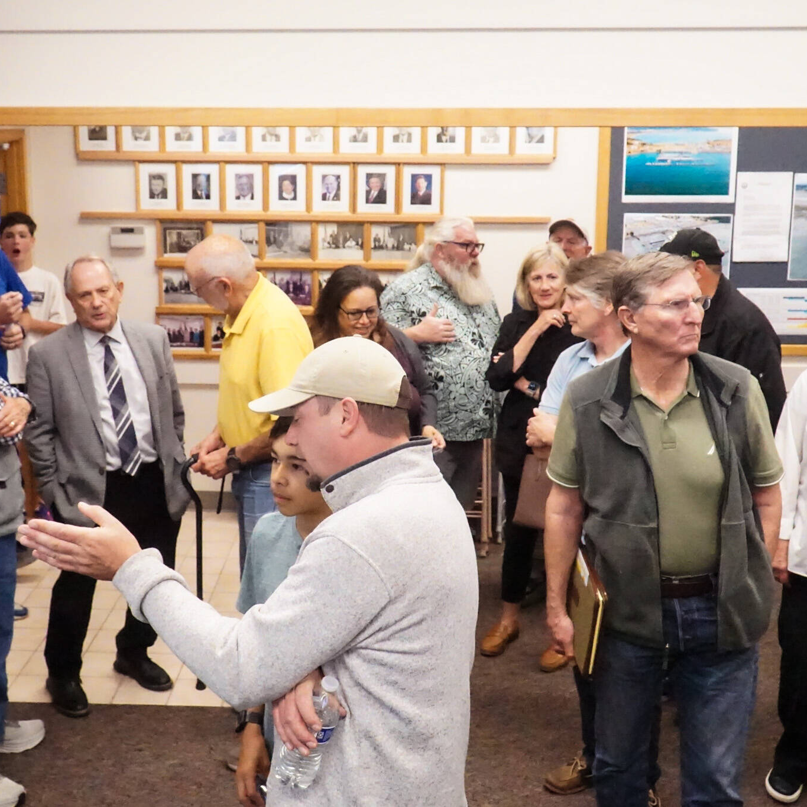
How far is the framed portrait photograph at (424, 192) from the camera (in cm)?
386.9
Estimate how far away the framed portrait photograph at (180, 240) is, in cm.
384.2
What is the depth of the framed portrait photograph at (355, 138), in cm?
361.7
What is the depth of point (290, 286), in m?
3.990
